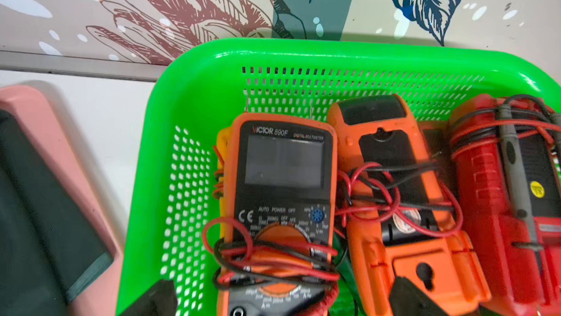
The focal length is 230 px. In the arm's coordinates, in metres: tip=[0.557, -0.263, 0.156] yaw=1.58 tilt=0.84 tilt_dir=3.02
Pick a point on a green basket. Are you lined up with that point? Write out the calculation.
Green basket: at (188, 76)
Going straight down, the gripper lands at: (271, 275)
Offset right in the picture ~ -0.067 m
Offset up in the picture ~ 0.134 m
Picture right, in the arm's axes = (cos(yaw), sin(yaw)) = (cos(1.58), sin(1.58)) = (-0.009, 1.000)
Picture up, in the arm's axes = (-sin(yaw), cos(yaw)) = (-1.000, -0.009)
Move = offset right * picture right + offset up * picture up = -0.067 * (-0.009, 1.000) + 0.134 * (-1.000, -0.009) = (-0.133, -0.068) m
Goal = tip + move = (0.557, -0.263) + (-0.133, -0.068) = (0.424, -0.331) m
Length of the move = sqrt((-0.133)**2 + (-0.068)**2) = 0.149 m
Lined up (within 0.02 m)? 0.149 >= 0.02, so no
